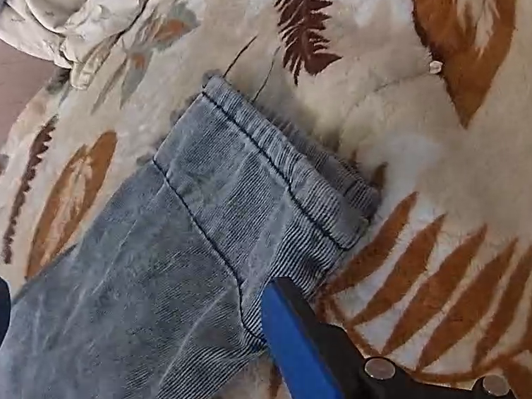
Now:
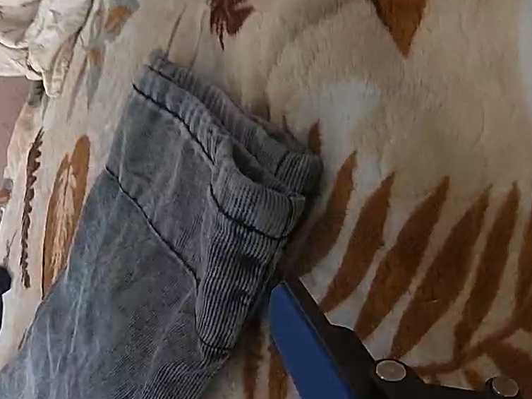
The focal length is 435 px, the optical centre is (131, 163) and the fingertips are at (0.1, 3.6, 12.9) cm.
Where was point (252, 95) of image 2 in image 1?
[326, 129]
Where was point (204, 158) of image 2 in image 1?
[272, 172]
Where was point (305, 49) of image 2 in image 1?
[387, 101]
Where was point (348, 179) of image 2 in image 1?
[403, 214]
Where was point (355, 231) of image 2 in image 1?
[402, 257]
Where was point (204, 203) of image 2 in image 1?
[266, 209]
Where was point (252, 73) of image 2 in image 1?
[332, 110]
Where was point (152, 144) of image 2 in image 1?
[211, 150]
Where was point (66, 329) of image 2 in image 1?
[62, 308]
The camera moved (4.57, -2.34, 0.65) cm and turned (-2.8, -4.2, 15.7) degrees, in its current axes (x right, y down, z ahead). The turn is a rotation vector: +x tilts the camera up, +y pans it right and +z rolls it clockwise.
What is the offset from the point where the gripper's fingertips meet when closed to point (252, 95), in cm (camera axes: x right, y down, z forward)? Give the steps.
Same point in image 1: (326, 129)
Lens distortion: too large to triangulate
Depth by eye ~ 17.6 cm
Right of the camera ~ 5.1 cm
Down from the camera ~ -2.8 cm
Offset = (right, down, depth) - fingertips = (5.1, -2.8, 17.6) - (0.1, 3.6, 12.9) = (5.0, -6.4, 4.7) cm
If I closed now, would that point be between the fingertips? no
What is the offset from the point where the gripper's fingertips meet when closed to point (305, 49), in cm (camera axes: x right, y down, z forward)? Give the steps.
Same point in image 1: (387, 101)
Lens distortion: too large to triangulate
Depth by eye ~ 14.7 cm
Right of the camera ~ 6.4 cm
Down from the camera ~ -4.2 cm
Offset = (right, down, depth) - fingertips = (6.4, -4.2, 14.7) - (0.1, 3.6, 12.9) = (6.3, -7.8, 1.8) cm
If I closed now, would that point be between the fingertips? no
